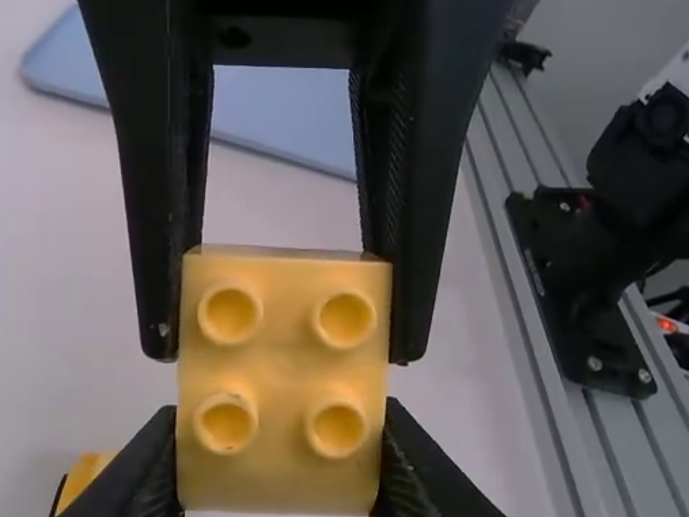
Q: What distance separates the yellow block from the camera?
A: Around 77 mm.
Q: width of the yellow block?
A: Around 31 mm.
